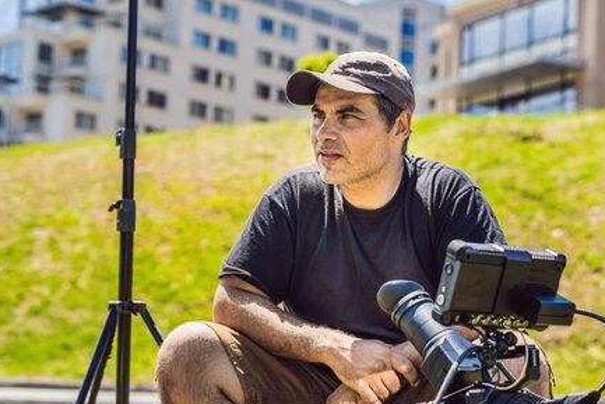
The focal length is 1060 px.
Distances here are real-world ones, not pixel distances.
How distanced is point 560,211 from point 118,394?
43.2ft

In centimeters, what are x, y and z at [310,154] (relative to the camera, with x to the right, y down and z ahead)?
(16, -89, 1985)

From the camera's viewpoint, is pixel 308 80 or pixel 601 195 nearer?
pixel 308 80

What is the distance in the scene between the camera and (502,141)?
758 inches

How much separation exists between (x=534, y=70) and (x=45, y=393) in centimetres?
3163

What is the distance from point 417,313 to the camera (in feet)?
8.15

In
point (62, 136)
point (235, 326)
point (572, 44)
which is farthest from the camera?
point (62, 136)

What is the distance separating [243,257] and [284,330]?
0.94 ft

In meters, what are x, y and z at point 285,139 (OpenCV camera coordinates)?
(-0.34, -1.29, 21.87)

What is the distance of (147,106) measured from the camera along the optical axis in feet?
237

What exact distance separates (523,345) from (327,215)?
99cm

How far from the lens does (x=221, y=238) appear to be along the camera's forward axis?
17.0 metres

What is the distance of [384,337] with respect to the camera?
3195 millimetres

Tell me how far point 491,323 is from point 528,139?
17.4 m

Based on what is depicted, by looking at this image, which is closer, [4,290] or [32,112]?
[4,290]

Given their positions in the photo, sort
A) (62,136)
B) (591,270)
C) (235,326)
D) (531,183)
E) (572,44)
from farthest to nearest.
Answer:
(62,136)
(572,44)
(531,183)
(591,270)
(235,326)

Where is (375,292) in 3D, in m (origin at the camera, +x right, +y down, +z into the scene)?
(0.22, 0.28, 3.24)

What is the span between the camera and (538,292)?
235 centimetres

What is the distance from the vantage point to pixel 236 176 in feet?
64.4

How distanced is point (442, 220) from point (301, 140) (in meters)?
18.4

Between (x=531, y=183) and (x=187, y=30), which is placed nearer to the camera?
(x=531, y=183)

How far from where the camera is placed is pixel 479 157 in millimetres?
18533

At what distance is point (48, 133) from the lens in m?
76.1
